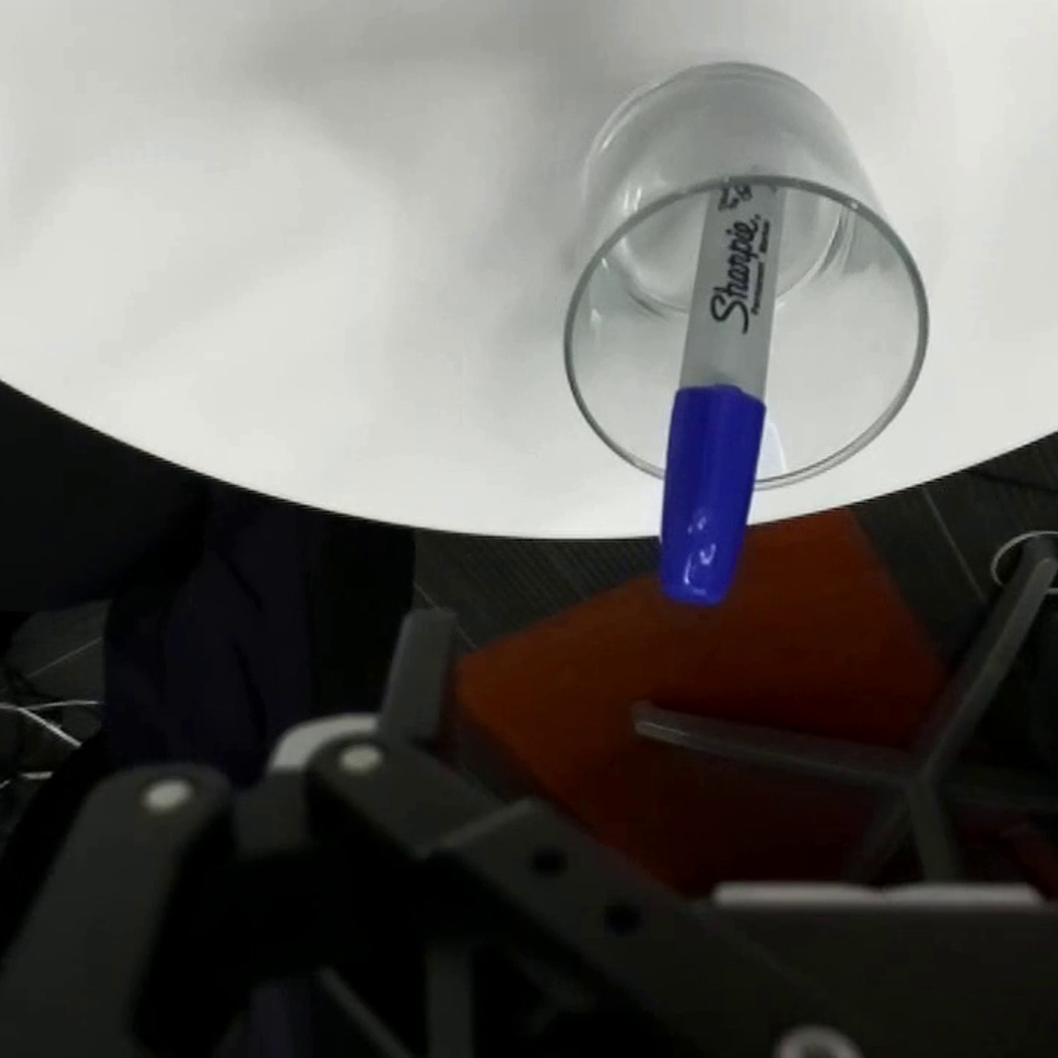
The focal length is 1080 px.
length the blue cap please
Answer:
about 5.3 centimetres
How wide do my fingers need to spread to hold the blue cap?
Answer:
about 2.0 centimetres
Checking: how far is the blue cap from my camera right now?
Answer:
about 25.6 centimetres
